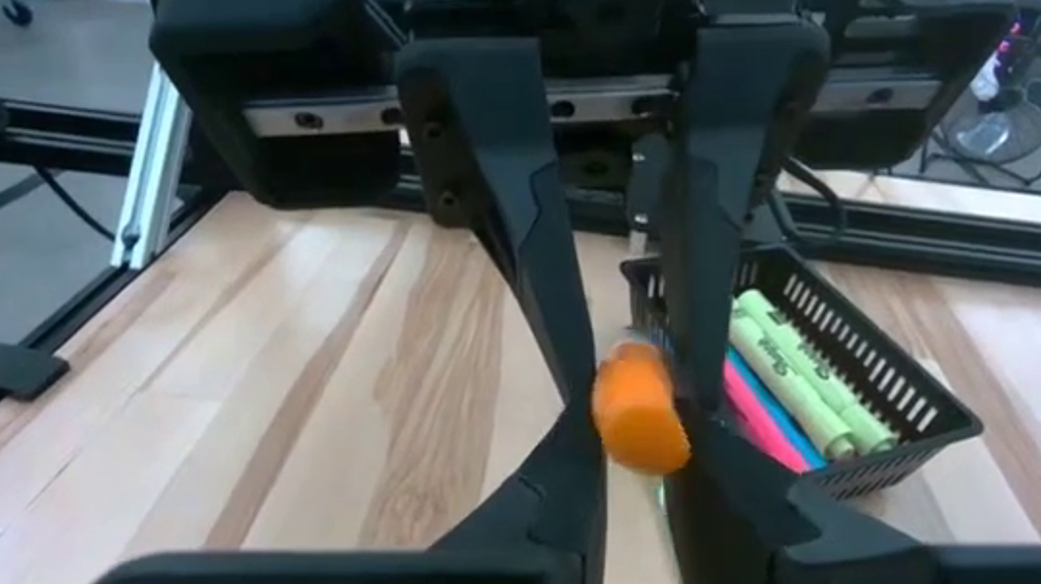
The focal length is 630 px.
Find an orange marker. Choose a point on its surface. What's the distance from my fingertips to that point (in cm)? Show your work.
Where the fingertips would meet: at (634, 418), depth ~ 10.9 cm
Orange marker: at (637, 421), depth ~ 8.2 cm
Forward = object depth - fingertip depth = 8.2 - 10.9 = -2.7 cm
Right of the fingertips ~ -0.2 cm
Down from the fingertips ~ -0.4 cm
Distance = sqrt(forward**2 + right**2 + down**2) = sqrt((-2.7)**2 + (-0.2)**2 + (-0.4)**2) = 2.7 cm
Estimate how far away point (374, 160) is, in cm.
17.0
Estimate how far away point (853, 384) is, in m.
0.321
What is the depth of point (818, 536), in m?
0.060
